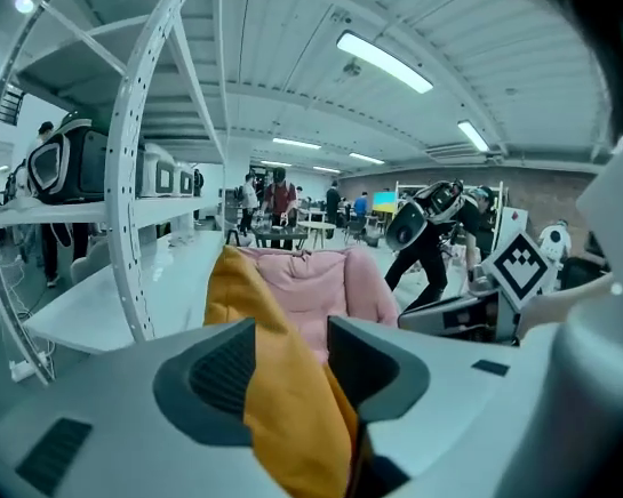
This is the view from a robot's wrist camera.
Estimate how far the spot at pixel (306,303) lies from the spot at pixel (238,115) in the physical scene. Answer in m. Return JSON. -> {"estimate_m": 4.11}
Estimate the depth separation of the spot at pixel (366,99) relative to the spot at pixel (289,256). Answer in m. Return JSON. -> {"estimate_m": 1.59}
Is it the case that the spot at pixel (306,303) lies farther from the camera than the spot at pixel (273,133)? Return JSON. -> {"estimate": false}
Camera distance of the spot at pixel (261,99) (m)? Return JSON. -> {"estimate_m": 2.32}
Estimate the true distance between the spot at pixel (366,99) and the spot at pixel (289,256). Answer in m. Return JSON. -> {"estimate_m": 3.15}
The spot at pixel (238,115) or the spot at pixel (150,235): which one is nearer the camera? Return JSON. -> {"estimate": "spot at pixel (150,235)"}
